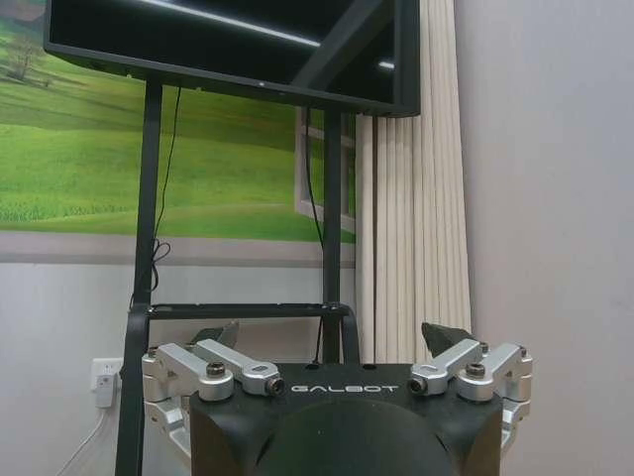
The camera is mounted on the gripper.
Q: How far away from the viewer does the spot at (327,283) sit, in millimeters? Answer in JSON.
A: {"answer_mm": 1139}
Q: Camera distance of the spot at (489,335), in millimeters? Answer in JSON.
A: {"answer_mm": 1169}
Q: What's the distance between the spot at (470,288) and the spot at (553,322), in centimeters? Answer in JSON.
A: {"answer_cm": 30.5}
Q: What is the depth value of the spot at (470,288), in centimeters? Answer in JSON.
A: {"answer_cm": 126.9}
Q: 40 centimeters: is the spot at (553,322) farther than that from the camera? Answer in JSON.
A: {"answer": true}
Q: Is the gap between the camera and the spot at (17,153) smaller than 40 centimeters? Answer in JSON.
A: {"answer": false}
